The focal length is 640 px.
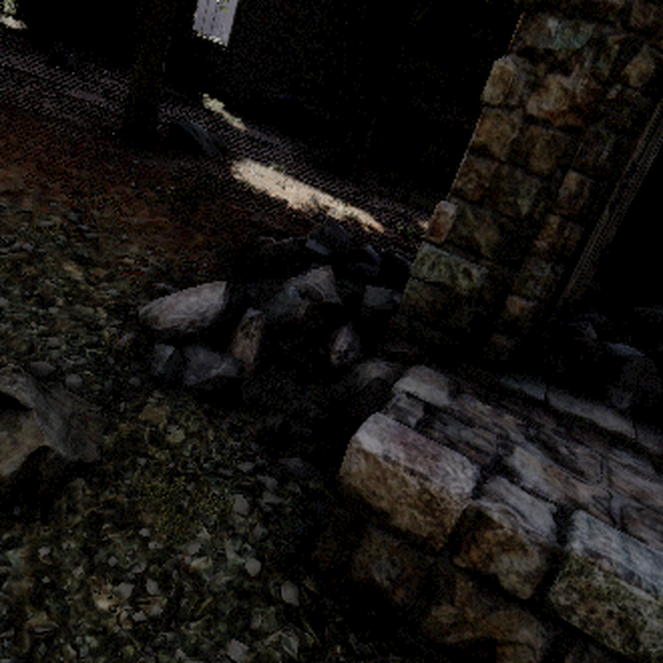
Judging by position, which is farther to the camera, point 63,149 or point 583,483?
point 63,149

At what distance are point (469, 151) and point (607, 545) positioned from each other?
3.53 m

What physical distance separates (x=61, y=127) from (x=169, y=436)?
6.53 metres

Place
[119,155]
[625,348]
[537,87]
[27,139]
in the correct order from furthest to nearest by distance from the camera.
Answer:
[119,155] → [27,139] → [625,348] → [537,87]

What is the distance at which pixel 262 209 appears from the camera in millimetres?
9700

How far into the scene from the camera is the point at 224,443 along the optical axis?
18.5 feet

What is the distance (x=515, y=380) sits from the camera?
6.37 metres

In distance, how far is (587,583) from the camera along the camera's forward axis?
4.08 meters

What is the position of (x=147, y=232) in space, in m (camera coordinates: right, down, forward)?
(-2.33, -1.26, 7.90)

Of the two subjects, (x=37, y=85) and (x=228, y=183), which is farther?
(x=37, y=85)

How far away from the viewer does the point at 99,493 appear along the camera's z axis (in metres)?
4.79

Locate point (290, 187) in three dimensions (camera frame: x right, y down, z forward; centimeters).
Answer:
(-81, -268, 1193)

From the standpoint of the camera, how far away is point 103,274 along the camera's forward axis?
701 cm

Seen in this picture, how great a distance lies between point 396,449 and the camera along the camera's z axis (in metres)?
4.48

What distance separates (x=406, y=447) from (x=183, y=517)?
5.90 feet

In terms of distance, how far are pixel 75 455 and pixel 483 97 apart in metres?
4.59

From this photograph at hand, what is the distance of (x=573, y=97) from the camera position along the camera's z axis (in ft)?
18.4

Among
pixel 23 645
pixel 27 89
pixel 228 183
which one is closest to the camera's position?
pixel 23 645

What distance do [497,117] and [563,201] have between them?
0.94 meters

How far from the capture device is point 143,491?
4919 mm

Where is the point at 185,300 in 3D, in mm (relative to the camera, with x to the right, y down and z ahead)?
(-1514, -324, 6480)

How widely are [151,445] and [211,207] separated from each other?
15.1 ft

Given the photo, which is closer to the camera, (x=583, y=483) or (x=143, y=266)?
(x=583, y=483)
